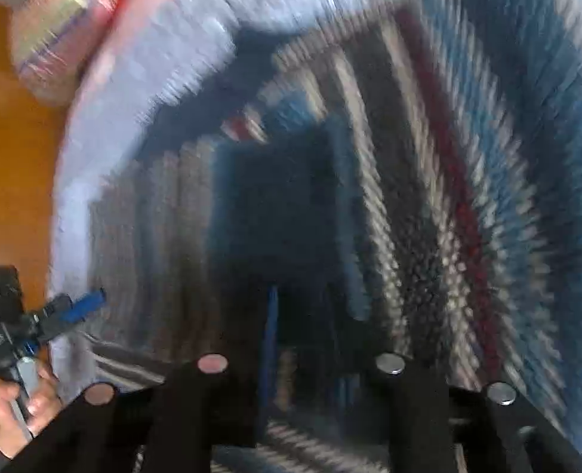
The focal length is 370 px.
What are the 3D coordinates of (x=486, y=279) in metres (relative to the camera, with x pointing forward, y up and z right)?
(0.109, -0.015, 0.065)

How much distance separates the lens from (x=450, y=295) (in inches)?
4.69

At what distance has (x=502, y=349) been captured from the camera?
4.04 inches

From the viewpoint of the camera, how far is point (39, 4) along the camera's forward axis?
1.443 feet

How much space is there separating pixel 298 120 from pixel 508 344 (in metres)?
0.144

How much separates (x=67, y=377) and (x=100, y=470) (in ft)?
2.442

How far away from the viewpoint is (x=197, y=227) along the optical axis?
0.809 ft

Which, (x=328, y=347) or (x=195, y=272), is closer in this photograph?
(x=328, y=347)

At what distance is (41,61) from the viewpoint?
56.0 cm

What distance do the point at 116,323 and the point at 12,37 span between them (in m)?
0.725

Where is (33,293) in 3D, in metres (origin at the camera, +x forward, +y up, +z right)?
(1.507, -0.314, -1.297)

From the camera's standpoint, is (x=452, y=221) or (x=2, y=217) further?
(x=2, y=217)

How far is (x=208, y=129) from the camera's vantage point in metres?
0.251

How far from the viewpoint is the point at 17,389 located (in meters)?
0.273

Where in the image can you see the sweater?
[505,173]

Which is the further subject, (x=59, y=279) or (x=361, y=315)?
(x=59, y=279)

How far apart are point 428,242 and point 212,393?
9.2cm

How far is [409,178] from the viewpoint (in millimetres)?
133
